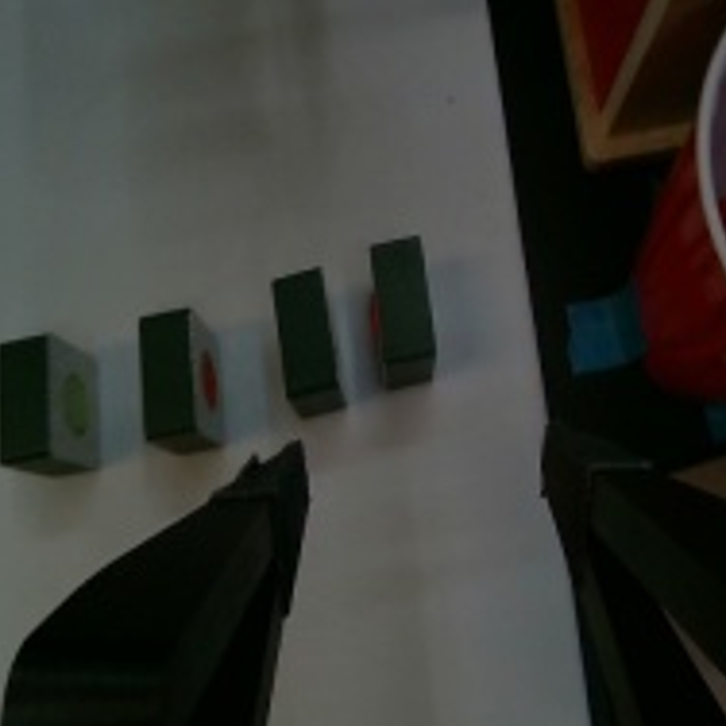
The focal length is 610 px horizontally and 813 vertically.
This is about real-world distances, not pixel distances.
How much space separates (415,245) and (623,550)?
15.0cm

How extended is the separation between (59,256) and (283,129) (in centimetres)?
11.2

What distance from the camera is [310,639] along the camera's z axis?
246 millimetres

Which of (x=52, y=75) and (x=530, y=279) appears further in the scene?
(x=52, y=75)

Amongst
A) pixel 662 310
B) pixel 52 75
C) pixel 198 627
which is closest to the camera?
pixel 198 627

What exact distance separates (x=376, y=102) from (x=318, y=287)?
9.0 centimetres

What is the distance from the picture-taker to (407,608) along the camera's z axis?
24.5 cm

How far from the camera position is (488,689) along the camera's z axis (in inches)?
9.32

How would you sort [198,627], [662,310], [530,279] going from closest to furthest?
[198,627] < [662,310] < [530,279]

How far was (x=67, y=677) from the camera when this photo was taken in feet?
0.236

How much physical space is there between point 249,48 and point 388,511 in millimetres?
181

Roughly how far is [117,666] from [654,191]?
0.894 feet

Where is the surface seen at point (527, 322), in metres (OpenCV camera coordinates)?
(0.073, -0.013, 0.265)

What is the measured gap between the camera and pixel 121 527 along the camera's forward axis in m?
0.260

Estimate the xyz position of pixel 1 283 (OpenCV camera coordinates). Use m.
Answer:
(-0.165, -0.027, 0.285)

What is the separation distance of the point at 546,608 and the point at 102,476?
0.193m

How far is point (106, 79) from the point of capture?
0.303m

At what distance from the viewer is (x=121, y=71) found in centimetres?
30.3

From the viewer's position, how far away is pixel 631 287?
0.264 meters

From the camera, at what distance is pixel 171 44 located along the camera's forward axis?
304 millimetres

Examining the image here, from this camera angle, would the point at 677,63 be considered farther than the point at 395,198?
No

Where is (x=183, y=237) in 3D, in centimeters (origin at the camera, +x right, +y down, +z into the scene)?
(-8.2, -4.3, 28.4)
